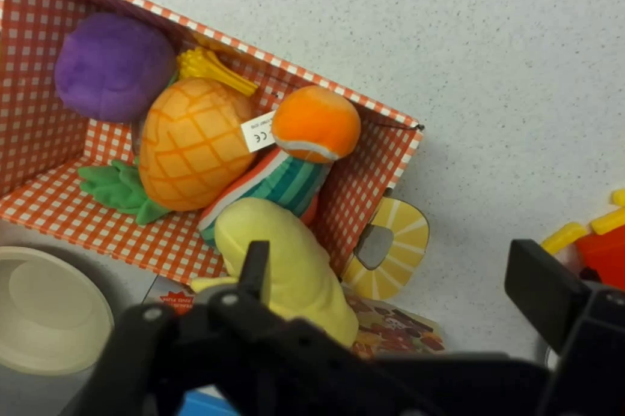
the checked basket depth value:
0.309 metres
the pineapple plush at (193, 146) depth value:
0.283 metres
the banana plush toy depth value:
0.268 metres
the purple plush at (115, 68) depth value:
0.296 metres
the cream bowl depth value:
0.473 metres
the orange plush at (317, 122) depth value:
0.244 metres
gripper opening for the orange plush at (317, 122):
0.050 metres
